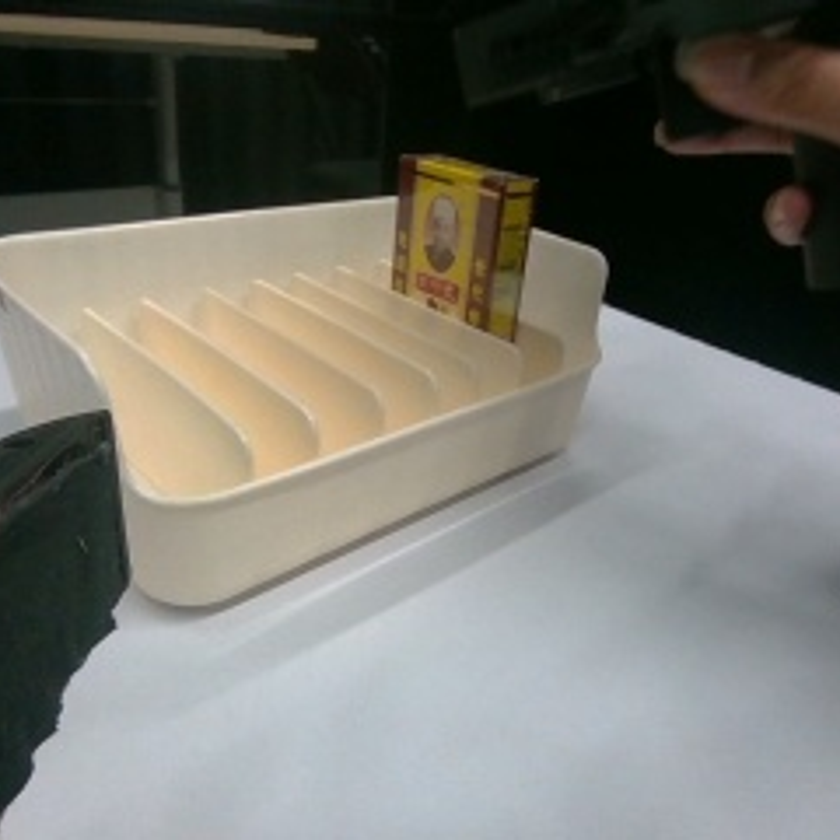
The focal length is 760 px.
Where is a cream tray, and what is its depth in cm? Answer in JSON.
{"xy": [162, 327], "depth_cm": 30.6}
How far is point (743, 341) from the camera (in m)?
0.737
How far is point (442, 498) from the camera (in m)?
0.310
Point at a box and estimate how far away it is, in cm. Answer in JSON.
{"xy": [463, 211], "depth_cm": 31.6}
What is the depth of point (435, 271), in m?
0.338
